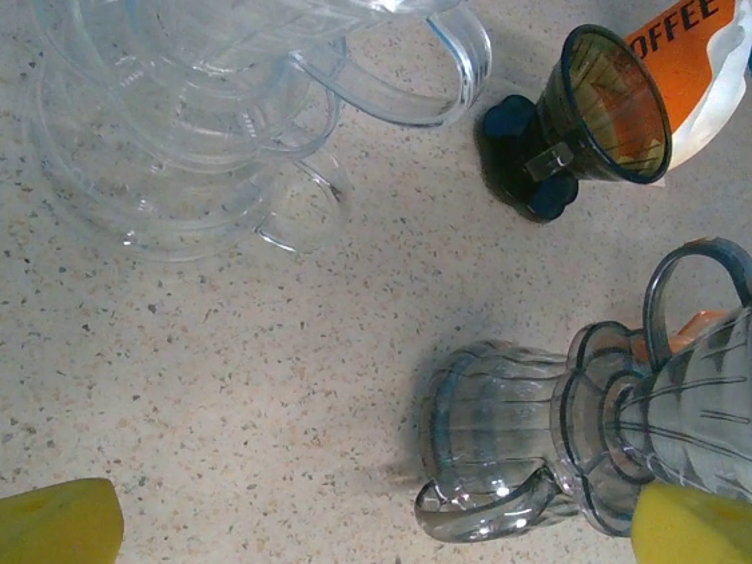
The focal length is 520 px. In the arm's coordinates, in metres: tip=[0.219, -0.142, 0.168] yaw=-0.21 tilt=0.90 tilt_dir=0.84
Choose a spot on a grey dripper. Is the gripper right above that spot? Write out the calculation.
Grey dripper: pixel (663, 402)
Where the gripper would land: (178, 482)
Offset right in the image ≈ 0.137 m
Offset up in the image ≈ 0.031 m
Image right, in the arm's axes = (cos(yaw), sin(yaw)) = (cos(-0.21), sin(-0.21)) = (0.978, -0.208)
Image up, in the arm's axes = (-sin(yaw), cos(yaw)) = (0.208, 0.978)
Move = offset right · image right + offset up · image up = 0.137 · (0.978, -0.208) + 0.031 · (0.208, 0.978) = (0.140, 0.002) m
Target = tip + move = (0.219, -0.142) + (0.140, 0.002) = (0.359, -0.140) m
Length of the move = √(0.140² + 0.002²) = 0.140 m
Lined up (within 0.02 m)? 0.140 ≥ 0.02, so no
